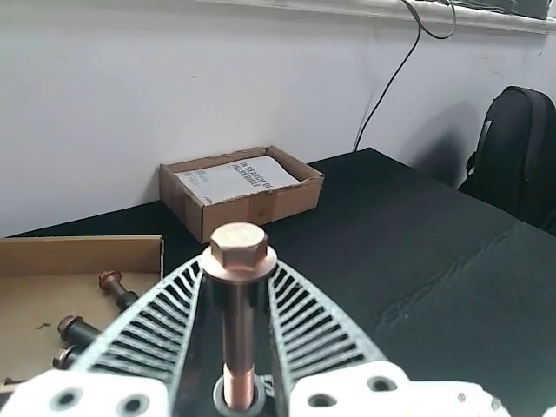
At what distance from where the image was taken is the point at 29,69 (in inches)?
18.31

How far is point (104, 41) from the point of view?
0.506 m

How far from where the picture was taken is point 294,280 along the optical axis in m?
0.116

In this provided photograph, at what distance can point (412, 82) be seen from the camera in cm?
97.6

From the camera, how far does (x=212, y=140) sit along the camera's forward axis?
670 mm

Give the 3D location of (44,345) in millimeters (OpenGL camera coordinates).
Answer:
(-226, -136, -383)

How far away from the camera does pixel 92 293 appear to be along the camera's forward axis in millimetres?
459

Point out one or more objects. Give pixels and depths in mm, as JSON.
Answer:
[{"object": "copper bolt", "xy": [236, 324], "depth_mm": 127}, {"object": "dark backpack", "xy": [517, 147], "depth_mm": 1049}]

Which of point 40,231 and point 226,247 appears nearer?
point 226,247

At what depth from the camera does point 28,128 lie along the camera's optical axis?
49.3cm

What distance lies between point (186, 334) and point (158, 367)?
0.012m

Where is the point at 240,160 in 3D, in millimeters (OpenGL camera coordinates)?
(-72, 86, -753)

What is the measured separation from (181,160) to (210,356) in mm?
355

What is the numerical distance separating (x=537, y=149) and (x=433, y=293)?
2.479 feet

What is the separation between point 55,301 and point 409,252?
493mm

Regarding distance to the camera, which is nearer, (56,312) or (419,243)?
(56,312)

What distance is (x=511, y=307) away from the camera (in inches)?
19.81

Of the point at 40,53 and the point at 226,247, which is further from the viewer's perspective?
the point at 40,53
